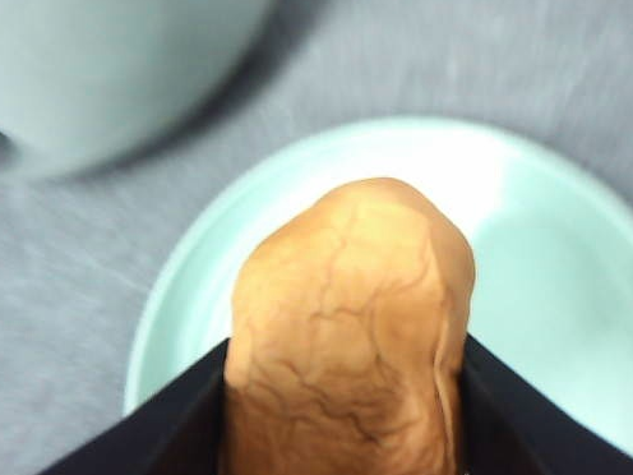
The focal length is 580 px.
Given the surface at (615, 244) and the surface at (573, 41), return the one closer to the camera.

the surface at (615, 244)

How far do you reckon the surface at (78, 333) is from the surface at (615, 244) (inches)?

9.0 inches

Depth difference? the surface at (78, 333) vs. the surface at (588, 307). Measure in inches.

2.6 inches

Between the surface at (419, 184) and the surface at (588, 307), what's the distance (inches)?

3.1 inches

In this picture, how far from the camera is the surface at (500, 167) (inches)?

8.6 inches

